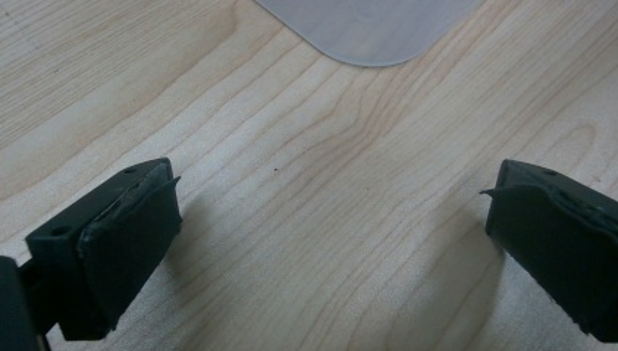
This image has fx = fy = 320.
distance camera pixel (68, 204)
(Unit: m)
About 0.098 m from the camera.
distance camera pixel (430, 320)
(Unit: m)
About 0.086 m from the camera.
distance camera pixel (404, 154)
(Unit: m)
About 0.105 m from the camera.
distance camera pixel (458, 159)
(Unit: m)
About 0.105 m from the camera.
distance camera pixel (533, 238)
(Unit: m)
About 0.071 m from the camera.
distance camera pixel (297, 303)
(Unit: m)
About 0.087 m from the camera.
